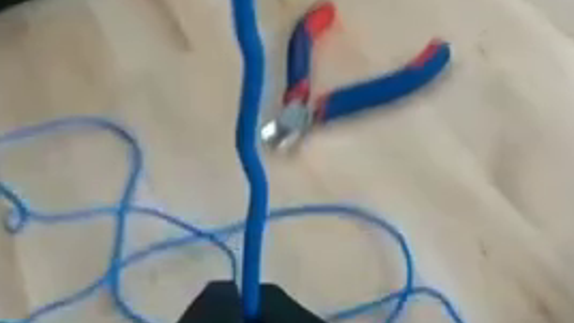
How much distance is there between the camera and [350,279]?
1.006 ft

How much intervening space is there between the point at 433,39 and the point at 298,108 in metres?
0.09

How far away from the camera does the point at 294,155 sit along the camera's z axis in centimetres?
35.3

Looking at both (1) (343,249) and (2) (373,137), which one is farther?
(2) (373,137)

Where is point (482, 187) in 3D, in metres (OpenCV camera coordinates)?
(0.087, 0.012, 0.332)

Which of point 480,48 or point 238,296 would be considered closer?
point 238,296

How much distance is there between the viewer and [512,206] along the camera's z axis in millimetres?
324

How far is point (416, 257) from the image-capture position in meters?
0.31

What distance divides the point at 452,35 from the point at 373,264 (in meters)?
0.15

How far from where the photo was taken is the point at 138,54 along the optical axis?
1.348ft

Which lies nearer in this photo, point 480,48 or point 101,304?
point 101,304

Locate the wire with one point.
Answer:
[249, 110]

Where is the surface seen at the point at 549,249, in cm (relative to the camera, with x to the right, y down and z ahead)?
(10.8, 3.7, 30.9)

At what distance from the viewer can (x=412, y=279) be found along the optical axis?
11.99 inches

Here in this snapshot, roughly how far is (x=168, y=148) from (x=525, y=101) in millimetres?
179

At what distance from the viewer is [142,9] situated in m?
0.44

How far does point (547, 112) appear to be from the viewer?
14.03 inches

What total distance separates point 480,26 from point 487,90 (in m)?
0.05
